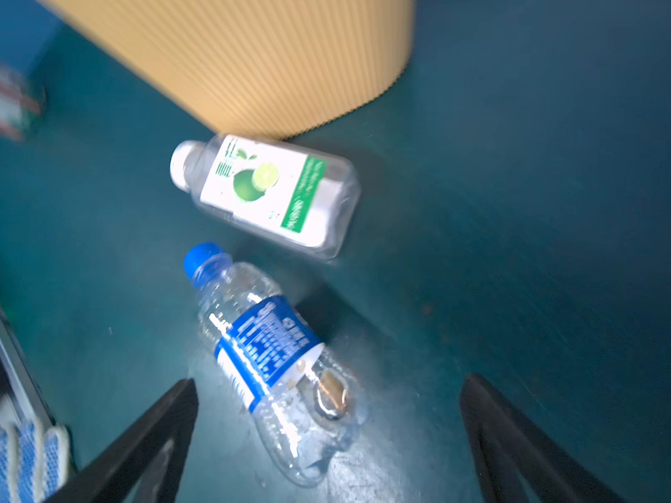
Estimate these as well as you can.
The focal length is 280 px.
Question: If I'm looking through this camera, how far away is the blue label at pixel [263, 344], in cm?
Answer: 16.5 centimeters

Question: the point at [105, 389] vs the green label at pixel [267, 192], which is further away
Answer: The point at [105, 389]

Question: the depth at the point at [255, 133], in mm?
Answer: 239 millimeters

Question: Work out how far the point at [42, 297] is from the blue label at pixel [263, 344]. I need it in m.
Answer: 0.324 meters

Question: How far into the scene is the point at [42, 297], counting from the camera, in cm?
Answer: 30.6 centimeters

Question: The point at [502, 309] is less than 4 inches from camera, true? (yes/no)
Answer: No

